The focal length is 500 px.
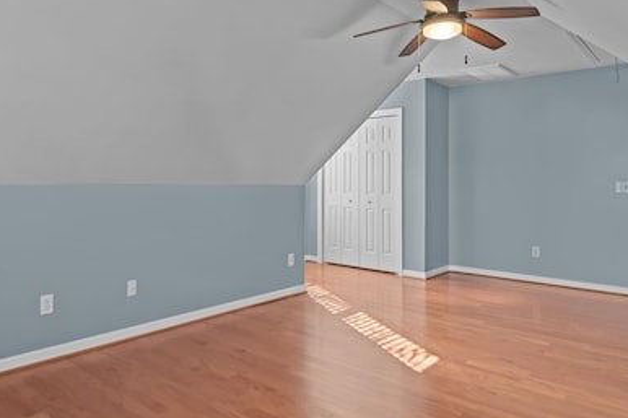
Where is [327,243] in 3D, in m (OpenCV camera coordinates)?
(0.18, 0.47, 7.19)

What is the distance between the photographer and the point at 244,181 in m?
4.66

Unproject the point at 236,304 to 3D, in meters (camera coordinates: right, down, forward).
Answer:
(-0.72, 0.88, 4.66)

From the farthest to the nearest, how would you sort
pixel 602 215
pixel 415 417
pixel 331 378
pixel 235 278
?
pixel 602 215
pixel 235 278
pixel 331 378
pixel 415 417

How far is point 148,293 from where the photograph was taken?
12.9ft

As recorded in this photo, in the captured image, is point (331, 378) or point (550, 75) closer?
point (331, 378)

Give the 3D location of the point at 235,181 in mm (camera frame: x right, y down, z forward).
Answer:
(-729, -257, 4560)

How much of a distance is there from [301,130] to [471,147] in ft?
9.28

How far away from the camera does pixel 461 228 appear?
21.6ft

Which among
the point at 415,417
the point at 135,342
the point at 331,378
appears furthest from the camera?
the point at 135,342

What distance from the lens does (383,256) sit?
6554 millimetres

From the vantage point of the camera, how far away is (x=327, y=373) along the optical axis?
3219 millimetres

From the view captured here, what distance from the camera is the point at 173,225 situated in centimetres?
410

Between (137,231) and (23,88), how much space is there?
1484mm

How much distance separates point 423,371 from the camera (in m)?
3.27

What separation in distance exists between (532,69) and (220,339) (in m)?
4.33

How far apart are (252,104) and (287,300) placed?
2.15 metres

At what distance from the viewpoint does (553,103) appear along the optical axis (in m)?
5.79

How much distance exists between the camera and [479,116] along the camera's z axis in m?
6.33

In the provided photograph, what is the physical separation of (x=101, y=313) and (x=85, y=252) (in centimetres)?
47

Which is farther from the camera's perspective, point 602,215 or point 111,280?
point 602,215

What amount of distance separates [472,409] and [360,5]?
2529mm

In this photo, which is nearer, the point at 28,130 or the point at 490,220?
the point at 28,130
